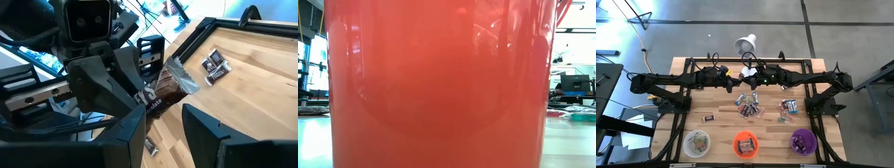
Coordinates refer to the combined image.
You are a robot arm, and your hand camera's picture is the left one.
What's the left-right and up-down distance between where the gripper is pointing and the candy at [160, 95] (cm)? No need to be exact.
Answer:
left: 0 centimetres, up: 1 centimetre
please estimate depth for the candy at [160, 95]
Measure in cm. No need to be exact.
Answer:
approx. 11 centimetres
